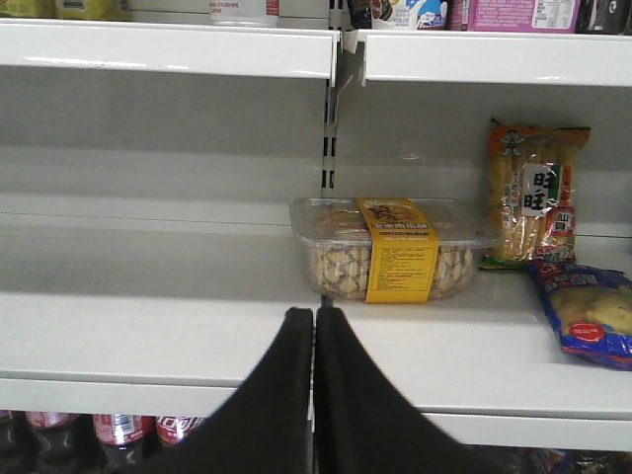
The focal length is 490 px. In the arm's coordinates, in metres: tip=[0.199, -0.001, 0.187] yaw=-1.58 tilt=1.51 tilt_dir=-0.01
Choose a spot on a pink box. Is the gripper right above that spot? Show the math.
Pink box: pixel (470, 15)
Going straight down, the gripper lands: below the image
Gap right in the image: about 0.124 m
Gap up in the image: about 0.328 m
Image right, in the arm's axes = (cos(yaw), sin(yaw)) = (cos(-1.58), sin(-1.58)) = (-0.009, -1.000)
Image up, in the arm's axes = (-sin(yaw), cos(yaw)) = (1.000, -0.009)
Move = gap right * image right + gap up * image up = 0.124 * (-0.009, -1.000) + 0.328 * (1.000, -0.009) = (0.327, -0.127) m
Target = tip + move = (0.199, -0.001) + (0.327, -0.127) = (0.526, -0.128) m
Length of the move = sqrt(0.327^2 + (-0.127)^2) = 0.351 m
Lined up (within 0.02 m)? 0.351 >= 0.02, so no
